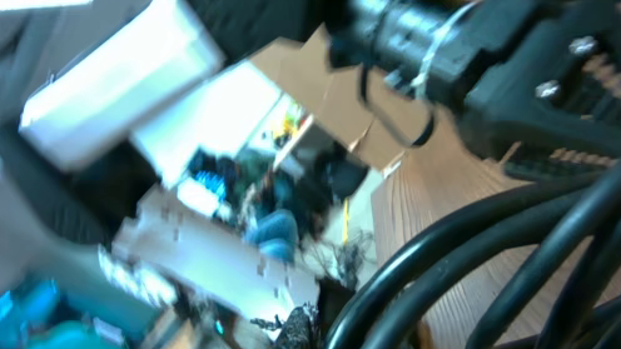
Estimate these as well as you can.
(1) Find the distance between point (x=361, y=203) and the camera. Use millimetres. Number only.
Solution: 2694
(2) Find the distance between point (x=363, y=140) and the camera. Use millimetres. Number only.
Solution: 891
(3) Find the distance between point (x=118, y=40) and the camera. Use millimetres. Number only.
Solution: 282
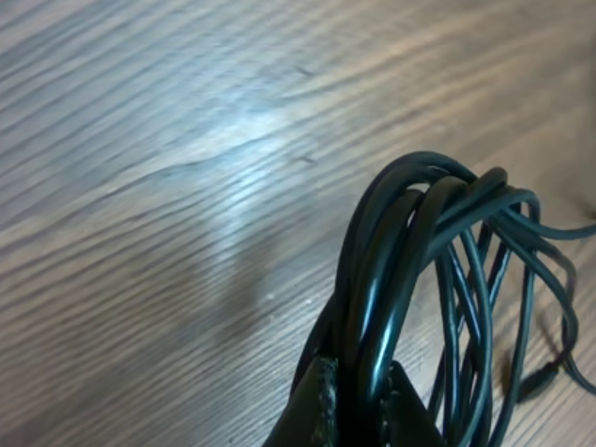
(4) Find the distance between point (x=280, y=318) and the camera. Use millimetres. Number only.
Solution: 241
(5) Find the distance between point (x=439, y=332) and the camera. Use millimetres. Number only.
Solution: 261
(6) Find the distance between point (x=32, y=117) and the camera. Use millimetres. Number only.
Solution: 219
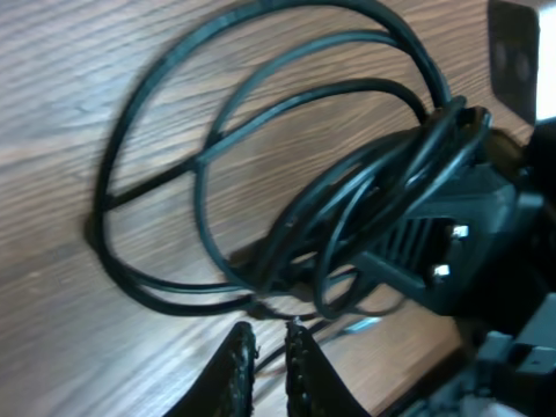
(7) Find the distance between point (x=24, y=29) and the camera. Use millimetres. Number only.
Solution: 236
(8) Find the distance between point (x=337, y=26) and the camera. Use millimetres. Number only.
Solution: 332
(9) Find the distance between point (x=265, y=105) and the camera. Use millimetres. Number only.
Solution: 310
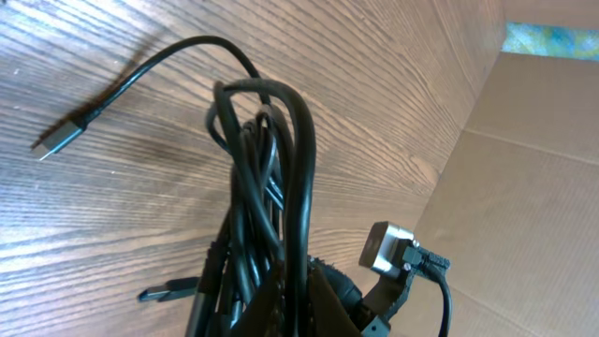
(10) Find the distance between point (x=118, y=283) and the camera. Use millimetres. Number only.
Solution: 254
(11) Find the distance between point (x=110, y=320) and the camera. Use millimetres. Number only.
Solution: 263
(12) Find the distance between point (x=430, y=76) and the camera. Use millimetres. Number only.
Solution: 533
